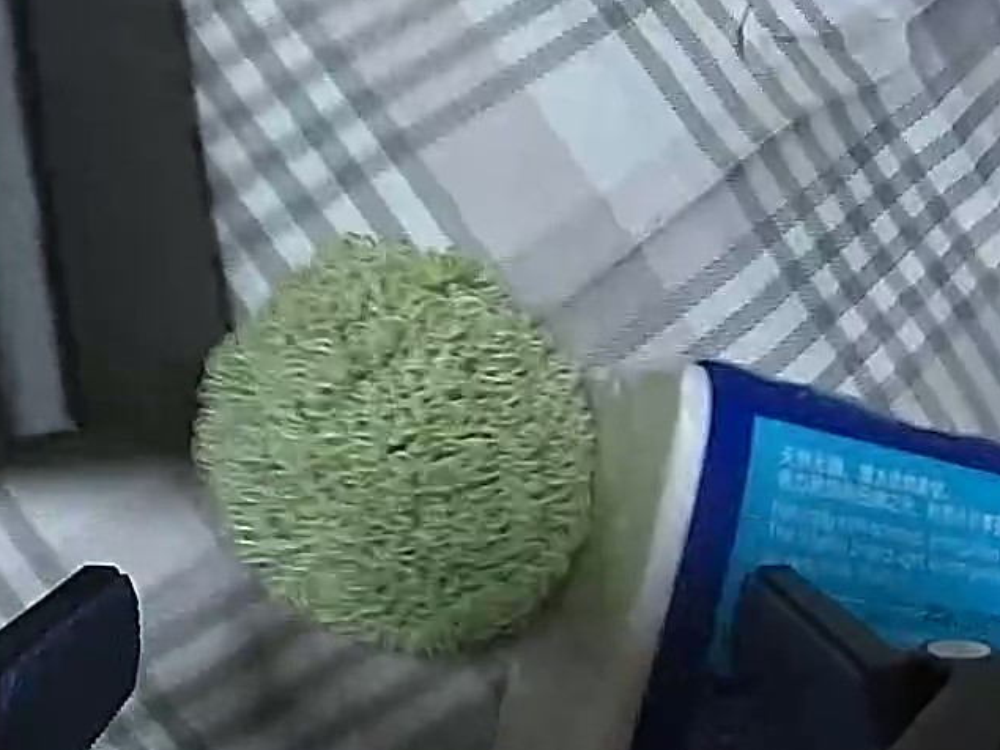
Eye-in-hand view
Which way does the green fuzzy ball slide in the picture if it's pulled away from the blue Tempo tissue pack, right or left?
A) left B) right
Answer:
A) left
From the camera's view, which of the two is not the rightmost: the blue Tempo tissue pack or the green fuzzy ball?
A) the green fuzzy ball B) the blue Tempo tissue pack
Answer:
A) the green fuzzy ball
